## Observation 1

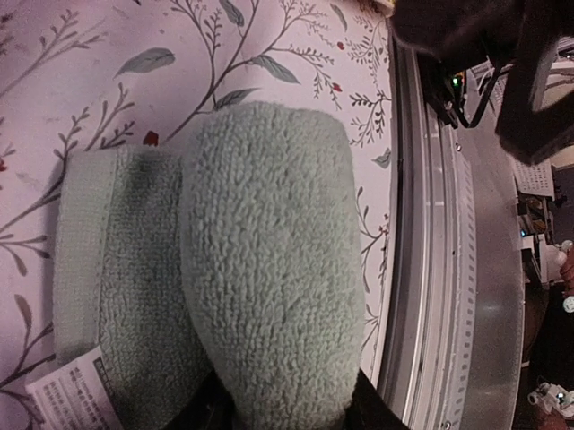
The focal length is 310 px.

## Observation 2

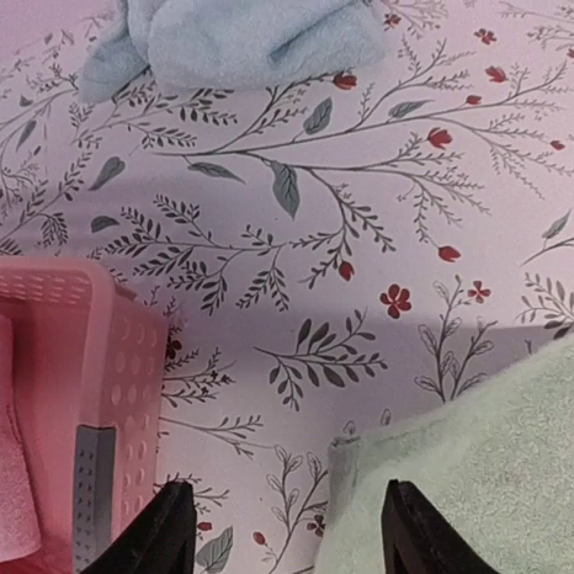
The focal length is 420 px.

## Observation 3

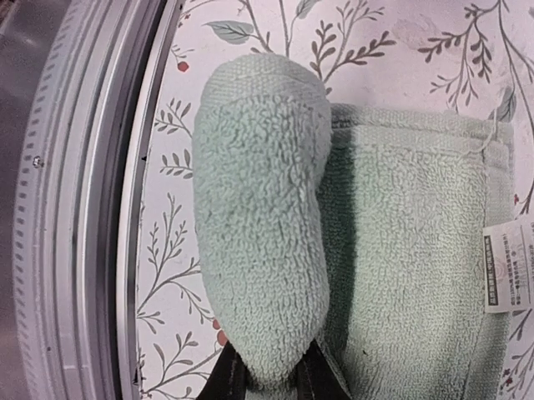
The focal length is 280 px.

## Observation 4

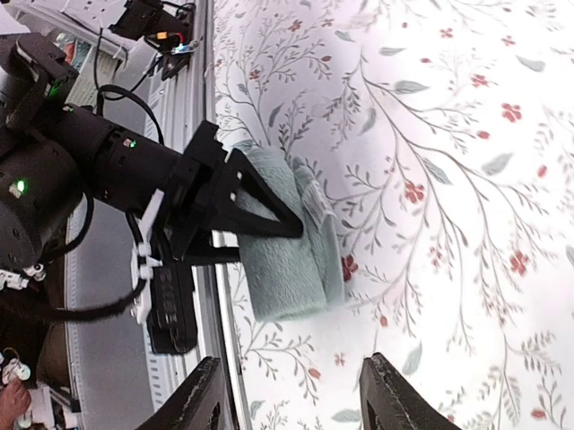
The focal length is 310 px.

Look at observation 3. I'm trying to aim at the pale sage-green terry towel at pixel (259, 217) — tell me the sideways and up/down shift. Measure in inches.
Left: 0.1 inches / up: 2.0 inches.
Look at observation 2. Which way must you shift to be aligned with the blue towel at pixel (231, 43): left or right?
Left.
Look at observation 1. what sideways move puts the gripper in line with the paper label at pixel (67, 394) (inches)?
Left: 2.5 inches.
